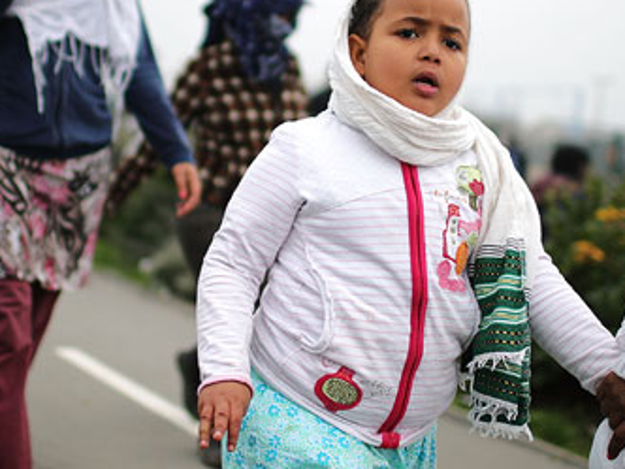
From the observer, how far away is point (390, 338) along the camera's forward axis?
2.33m

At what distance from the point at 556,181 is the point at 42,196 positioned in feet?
18.7

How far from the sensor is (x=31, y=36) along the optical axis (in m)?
3.69

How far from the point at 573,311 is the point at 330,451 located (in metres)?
0.68

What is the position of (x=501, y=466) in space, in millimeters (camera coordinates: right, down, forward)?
(965, 1178, 5449)

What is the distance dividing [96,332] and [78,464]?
122 inches

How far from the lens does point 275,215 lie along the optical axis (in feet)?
7.93

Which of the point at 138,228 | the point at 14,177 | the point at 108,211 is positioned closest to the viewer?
the point at 14,177

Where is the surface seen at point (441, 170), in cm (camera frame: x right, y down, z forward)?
(30, -15, 247)

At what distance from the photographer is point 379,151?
2448 millimetres

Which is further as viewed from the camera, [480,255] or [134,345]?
[134,345]

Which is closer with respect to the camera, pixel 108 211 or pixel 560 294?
pixel 560 294

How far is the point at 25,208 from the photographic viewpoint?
374cm

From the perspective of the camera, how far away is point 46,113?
3726 mm

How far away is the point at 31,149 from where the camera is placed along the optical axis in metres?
3.74

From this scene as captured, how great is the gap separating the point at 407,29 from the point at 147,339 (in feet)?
19.1

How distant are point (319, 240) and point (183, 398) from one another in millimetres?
3501

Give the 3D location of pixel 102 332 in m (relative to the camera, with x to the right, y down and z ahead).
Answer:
(-1.53, 0.71, 7.98)

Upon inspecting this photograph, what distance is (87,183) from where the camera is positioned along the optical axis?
3.96 metres

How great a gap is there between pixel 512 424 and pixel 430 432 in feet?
0.66

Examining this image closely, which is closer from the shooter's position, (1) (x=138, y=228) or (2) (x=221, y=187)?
(2) (x=221, y=187)

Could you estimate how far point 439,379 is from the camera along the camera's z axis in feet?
7.94

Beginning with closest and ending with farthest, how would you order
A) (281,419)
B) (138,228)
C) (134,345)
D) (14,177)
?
(281,419) → (14,177) → (134,345) → (138,228)
